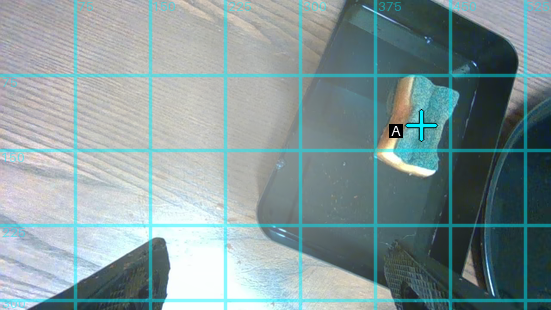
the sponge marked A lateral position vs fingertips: 14 centimeters right
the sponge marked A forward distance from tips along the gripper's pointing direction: 18 centimeters
